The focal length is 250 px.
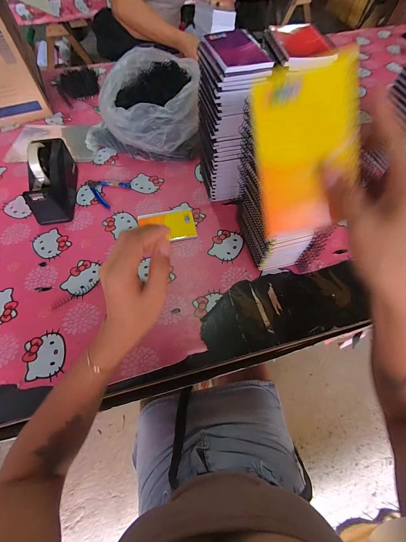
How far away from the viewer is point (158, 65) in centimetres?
69.6

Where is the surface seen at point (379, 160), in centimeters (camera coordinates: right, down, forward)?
(47.9, -29.9, 66.7)

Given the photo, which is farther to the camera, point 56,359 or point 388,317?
point 56,359

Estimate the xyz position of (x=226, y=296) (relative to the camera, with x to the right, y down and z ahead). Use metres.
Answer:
(0.047, 0.052, 0.501)

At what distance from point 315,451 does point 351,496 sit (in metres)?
0.196

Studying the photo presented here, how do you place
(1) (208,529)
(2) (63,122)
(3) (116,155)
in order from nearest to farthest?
(1) (208,529)
(3) (116,155)
(2) (63,122)

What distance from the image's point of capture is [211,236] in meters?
0.576

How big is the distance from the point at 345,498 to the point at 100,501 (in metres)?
1.043

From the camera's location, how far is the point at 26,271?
0.535m

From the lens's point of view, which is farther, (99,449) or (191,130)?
(99,449)

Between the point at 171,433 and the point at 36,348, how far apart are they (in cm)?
32.5

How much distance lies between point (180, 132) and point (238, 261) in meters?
0.393

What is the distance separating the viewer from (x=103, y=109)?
2.109ft

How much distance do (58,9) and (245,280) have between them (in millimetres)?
2198

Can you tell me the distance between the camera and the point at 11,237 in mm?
583

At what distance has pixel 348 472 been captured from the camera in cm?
109.4

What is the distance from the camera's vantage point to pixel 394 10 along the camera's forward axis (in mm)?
1597

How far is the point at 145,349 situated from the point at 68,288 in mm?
214

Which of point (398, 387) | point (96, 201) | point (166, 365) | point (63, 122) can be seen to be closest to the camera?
point (398, 387)

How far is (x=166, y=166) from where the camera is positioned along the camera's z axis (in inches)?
27.30

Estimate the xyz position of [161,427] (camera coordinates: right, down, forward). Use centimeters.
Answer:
(-9.3, 34.8, 54.7)

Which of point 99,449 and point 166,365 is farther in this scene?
point 99,449

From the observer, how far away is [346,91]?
193mm
